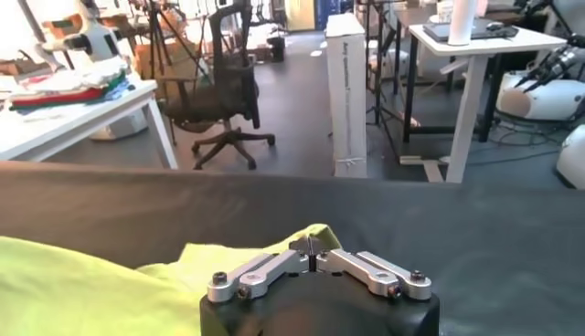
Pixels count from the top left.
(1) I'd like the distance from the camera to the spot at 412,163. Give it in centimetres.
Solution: 179.2
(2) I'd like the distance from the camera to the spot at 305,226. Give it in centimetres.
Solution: 34.0
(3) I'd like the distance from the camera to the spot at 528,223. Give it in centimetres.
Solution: 30.7
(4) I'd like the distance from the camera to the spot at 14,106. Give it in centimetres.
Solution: 87.7
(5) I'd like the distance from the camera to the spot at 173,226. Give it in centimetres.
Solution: 36.6
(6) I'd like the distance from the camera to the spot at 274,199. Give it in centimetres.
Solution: 38.8
